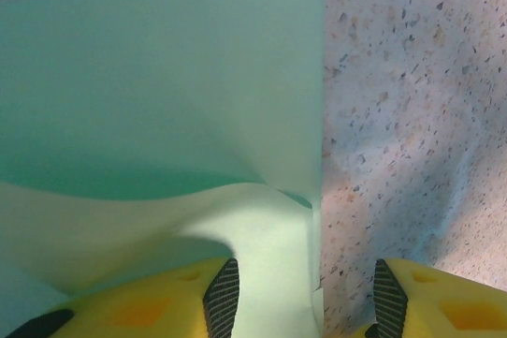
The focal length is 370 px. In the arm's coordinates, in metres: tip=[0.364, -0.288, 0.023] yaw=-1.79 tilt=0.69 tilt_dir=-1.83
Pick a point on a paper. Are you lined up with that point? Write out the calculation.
Paper: at (151, 97)
Spot straight below the gripper: (278, 249)
Error right in the image ≈ -0.025 m
Error up in the image ≈ 0.051 m
Image right, in the arm's axes = (cos(yaw), sin(yaw)) = (cos(-1.79), sin(-1.79)) = (-0.217, -0.976)
Image up, in the arm's axes = (-sin(yaw), cos(yaw)) = (0.976, -0.217)
Move = error right × image right + error up × image up = -0.025 × (-0.217, -0.976) + 0.051 × (0.976, -0.217) = (0.055, 0.013) m
Goal = tip + move = (0.364, -0.288) + (0.055, 0.013) = (0.419, -0.275) m
Length of the move = √(0.055² + 0.013²) = 0.057 m
Lined up (within 0.02 m)? 0.057 ≥ 0.02, so no
